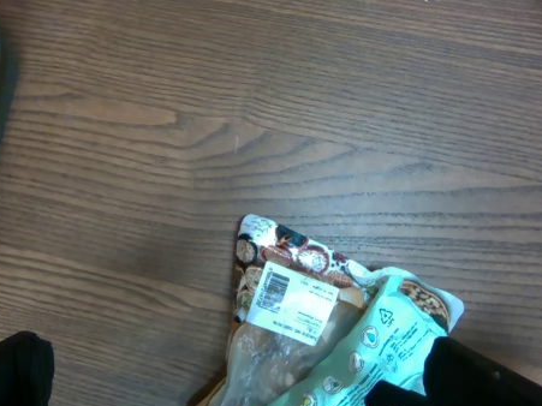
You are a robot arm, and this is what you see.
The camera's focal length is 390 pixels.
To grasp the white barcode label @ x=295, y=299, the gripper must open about 4.8 cm.
